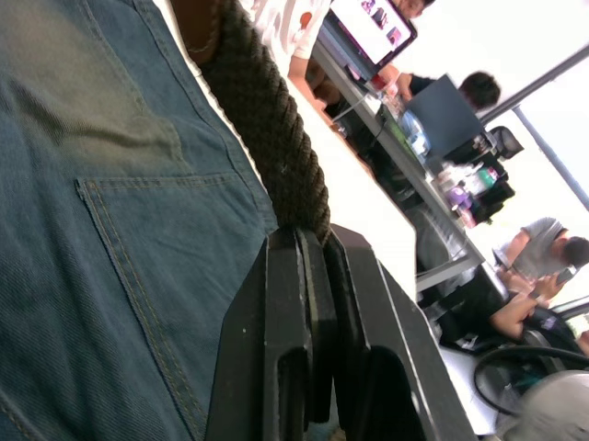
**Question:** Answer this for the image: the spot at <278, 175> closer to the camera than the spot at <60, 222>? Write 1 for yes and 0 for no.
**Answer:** 1

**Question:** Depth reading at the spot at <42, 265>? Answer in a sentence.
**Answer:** The spot at <42, 265> sits about 18.3 cm away.

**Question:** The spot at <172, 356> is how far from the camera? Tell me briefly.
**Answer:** Around 20.8 cm.

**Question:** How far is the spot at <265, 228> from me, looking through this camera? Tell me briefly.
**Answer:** Depth: 34.4 cm.

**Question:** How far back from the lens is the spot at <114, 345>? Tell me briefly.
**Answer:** Maybe 18.7 cm.

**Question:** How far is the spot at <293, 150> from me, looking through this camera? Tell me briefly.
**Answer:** 8.1 cm or so.

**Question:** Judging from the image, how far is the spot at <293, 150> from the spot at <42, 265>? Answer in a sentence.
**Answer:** It comes to 16.7 cm.

